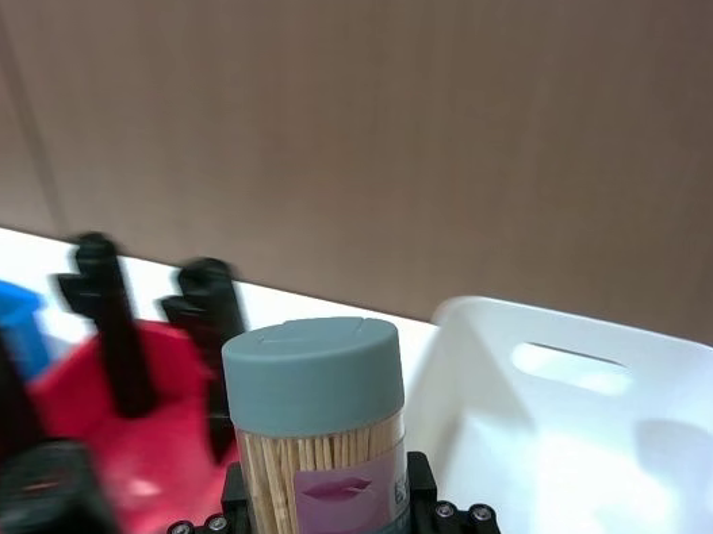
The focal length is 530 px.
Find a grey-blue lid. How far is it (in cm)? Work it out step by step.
Pixel: (310, 376)
Endpoints: (228, 388), (399, 365)
Span in pixels = sqrt((399 - 228)^2 + (388 - 365)^2) = 173 px
True span ≈ 4.2 cm
Depth = focal length * true span / span in pixels = 530 * 4.2 / 173 = 12.9 cm
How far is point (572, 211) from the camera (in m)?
0.44
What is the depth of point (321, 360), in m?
0.12
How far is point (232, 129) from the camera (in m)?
0.53
